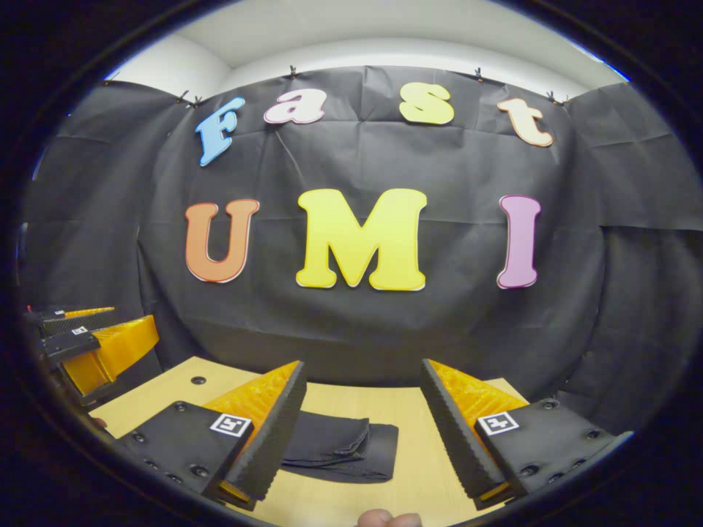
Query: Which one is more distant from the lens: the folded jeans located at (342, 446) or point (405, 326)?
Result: point (405, 326)
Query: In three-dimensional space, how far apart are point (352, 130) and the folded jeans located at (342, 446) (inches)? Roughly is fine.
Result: 36 inches
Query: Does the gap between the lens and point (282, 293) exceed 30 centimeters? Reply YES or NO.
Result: YES
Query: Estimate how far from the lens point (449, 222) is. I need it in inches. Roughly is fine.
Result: 23 inches
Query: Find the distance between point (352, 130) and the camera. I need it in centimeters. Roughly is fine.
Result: 62 centimeters
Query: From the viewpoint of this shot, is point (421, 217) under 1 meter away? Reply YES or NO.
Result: YES
